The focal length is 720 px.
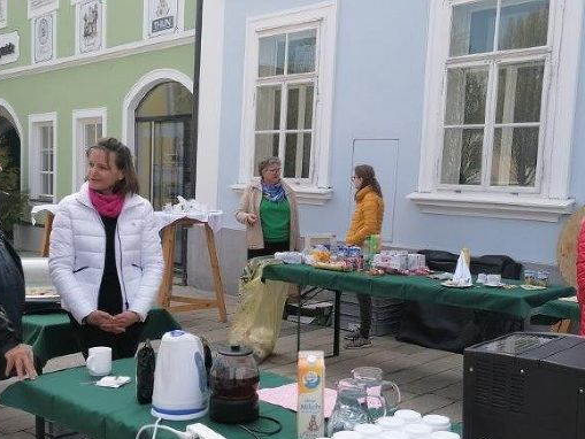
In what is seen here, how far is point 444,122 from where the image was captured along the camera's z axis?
6.46 meters

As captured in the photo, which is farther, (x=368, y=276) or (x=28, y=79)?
(x=28, y=79)

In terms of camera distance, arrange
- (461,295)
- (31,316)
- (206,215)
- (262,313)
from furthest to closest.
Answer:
(206,215) > (262,313) > (461,295) > (31,316)

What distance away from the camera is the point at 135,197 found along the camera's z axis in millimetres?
3187

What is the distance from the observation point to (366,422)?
6.20 ft

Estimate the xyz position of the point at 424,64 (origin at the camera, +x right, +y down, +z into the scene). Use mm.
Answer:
(1189, -1385, 6557)

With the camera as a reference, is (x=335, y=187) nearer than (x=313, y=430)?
No

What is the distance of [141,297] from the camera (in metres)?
3.13

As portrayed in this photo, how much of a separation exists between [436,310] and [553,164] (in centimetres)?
153

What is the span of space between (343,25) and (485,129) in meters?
1.95

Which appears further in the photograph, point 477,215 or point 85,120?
point 85,120

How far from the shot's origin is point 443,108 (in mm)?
6444

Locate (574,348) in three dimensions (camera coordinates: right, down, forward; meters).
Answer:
(0.57, 0.26, 1.44)

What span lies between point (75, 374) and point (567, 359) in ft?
5.72

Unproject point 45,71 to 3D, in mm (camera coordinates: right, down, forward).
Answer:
(-4064, -2422, 12092)

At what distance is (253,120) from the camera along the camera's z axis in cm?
821

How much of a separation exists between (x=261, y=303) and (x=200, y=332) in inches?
46.6

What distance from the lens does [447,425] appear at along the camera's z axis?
186cm

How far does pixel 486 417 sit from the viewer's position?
1.43 m

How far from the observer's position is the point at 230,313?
7537mm

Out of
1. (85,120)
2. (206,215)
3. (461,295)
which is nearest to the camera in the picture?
(461,295)

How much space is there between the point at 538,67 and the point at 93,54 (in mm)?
7080

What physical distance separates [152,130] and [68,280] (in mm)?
7424
